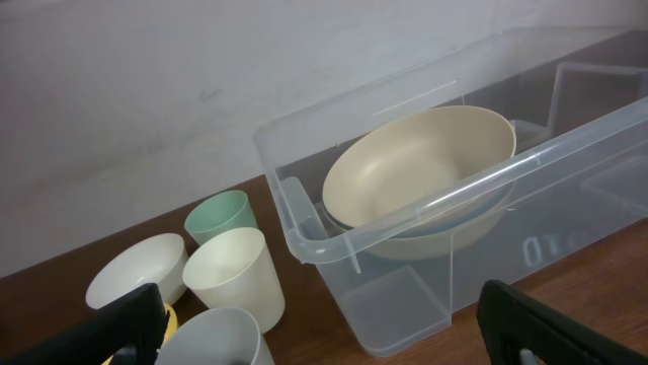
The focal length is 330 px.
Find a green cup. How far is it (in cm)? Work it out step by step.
Location: (226, 206)
Opposite edges: (184, 226), (250, 206)
Apparent size = √((250 − 184)² + (226 − 206)²) = 69 px
True size ≈ 8.1 cm
Distance from the camera = focal length × true size / apparent size = 330 × 8.1 / 69 = 38.7 cm
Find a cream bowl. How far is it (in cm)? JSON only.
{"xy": [439, 145], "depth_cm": 41.3}
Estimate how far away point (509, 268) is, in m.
0.263
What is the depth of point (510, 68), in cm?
46.1
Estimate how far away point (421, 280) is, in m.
0.229
